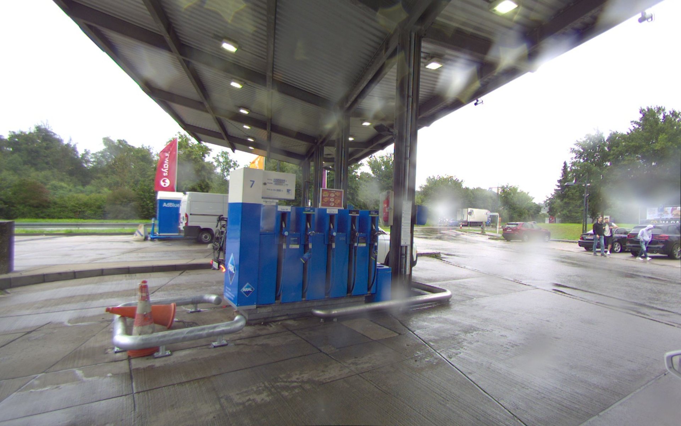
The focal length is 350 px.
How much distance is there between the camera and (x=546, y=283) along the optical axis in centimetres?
808

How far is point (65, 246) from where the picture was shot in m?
13.4

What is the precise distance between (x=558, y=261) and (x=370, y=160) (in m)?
53.1

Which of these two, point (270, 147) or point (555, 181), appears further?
point (555, 181)

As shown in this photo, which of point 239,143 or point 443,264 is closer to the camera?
point 443,264

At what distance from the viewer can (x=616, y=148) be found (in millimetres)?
43934

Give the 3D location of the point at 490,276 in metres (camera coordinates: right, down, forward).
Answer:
(3.66, 1.45, 8.66)

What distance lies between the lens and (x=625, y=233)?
1765 cm

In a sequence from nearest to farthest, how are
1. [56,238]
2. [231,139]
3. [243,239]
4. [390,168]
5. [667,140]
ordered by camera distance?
[243,239], [390,168], [56,238], [231,139], [667,140]

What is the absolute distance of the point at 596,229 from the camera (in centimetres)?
1754

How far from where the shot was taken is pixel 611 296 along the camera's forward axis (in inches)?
269

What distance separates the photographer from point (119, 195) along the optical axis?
37.5 metres

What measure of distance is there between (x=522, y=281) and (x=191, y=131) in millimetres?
20403

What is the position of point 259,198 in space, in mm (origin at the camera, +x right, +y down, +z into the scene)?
(-1124, -214, 4682)

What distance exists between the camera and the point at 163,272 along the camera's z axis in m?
8.13

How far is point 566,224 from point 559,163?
11.1 metres

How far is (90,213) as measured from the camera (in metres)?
37.2

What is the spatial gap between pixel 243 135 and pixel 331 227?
56.8 feet

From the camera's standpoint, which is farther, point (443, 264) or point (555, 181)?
point (555, 181)

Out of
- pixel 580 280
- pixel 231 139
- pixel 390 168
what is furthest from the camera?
pixel 231 139

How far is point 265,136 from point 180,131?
97.9 feet

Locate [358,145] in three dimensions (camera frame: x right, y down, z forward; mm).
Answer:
(828, -3735, 19315)

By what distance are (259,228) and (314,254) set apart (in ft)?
2.86
